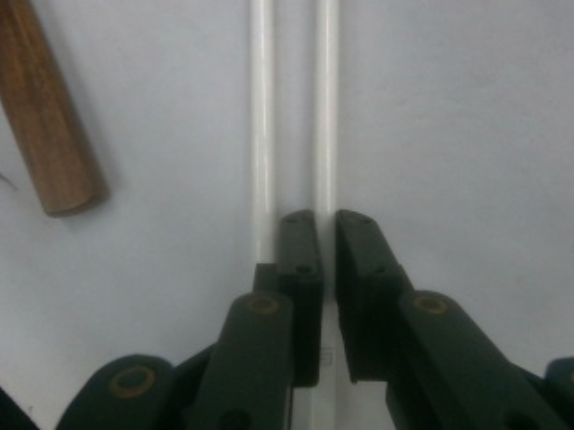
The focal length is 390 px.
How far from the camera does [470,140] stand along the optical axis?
4.33 inches

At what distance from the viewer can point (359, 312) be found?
0.072 m

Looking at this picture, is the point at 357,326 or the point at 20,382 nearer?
the point at 357,326

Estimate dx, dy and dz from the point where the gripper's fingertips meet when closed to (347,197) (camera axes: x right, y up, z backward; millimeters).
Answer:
(7, 11, 6)

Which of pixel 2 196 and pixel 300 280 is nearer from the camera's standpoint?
pixel 300 280

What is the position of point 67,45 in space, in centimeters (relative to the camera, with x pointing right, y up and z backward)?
(-6.1, 4.7, -10.9)

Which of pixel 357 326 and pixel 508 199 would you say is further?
pixel 508 199

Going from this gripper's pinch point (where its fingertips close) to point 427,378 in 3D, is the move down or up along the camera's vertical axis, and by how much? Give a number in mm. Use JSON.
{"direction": "down", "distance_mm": 17}

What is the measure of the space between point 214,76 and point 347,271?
67 millimetres

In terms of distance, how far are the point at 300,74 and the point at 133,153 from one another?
52 millimetres

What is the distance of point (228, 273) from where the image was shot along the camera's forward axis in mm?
115

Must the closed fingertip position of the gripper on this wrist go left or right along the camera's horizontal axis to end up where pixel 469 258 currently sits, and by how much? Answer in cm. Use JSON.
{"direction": "right", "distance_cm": 4.4}

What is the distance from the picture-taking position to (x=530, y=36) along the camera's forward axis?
0.349 ft

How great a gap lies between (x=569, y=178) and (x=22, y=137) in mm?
150

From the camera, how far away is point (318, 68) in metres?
0.108

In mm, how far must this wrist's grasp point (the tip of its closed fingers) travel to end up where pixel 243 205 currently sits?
24

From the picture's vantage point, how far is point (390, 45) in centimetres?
10.7

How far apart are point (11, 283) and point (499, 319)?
146mm

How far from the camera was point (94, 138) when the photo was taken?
4.38 inches

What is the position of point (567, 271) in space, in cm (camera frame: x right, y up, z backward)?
(8.3, -1.7, -11.4)

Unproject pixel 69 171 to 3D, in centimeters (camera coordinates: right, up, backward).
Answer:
(-5.7, 1.2, -10.2)

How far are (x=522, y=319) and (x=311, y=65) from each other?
0.097 meters

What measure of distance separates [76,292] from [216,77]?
0.248 feet

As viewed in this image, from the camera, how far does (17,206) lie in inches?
4.48

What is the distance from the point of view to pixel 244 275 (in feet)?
0.378
